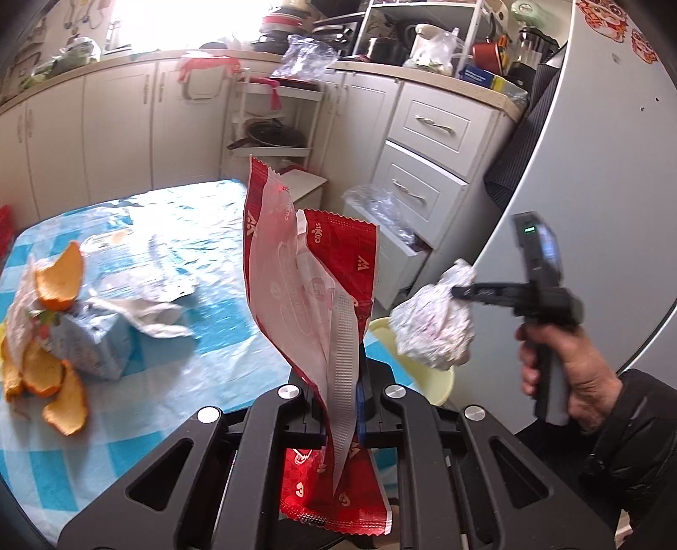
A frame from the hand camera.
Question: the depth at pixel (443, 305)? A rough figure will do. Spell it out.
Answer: Twenty-seven centimetres.

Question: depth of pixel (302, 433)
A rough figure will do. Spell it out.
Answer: Six centimetres.

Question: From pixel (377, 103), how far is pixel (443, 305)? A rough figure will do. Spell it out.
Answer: Seventy-eight centimetres.

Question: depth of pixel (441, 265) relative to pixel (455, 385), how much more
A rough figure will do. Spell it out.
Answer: Twenty-five centimetres.

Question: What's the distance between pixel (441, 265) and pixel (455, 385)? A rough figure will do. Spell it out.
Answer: Forty centimetres.

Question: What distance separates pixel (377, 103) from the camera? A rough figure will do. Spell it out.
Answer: Seventy-five centimetres.

